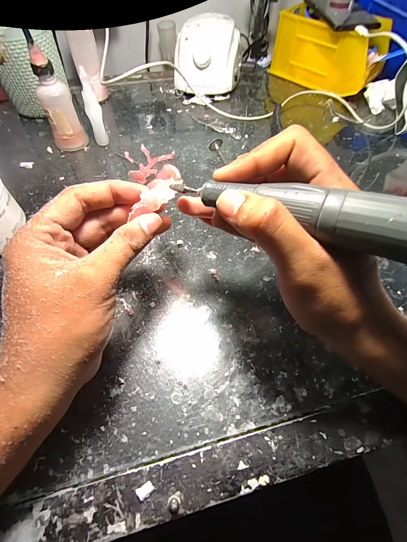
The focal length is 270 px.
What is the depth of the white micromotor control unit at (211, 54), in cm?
44.5
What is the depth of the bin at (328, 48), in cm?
46.0
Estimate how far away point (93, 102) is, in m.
0.336
